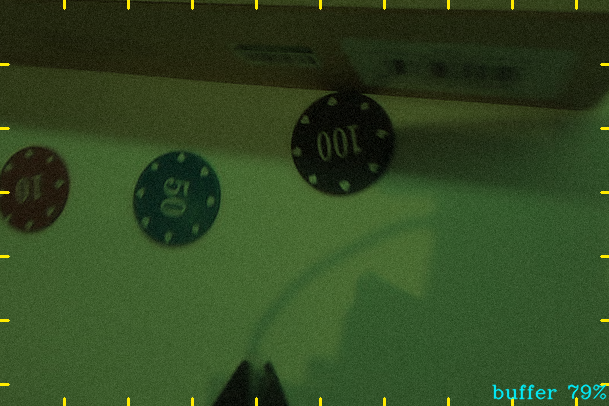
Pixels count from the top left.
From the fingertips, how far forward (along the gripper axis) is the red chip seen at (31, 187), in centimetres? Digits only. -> 12.5
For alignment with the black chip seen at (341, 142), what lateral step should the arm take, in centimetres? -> 2.0 right
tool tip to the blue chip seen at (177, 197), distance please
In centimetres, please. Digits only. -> 11.9
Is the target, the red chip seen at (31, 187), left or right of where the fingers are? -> left
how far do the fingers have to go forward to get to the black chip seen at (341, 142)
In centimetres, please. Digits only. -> 10.2
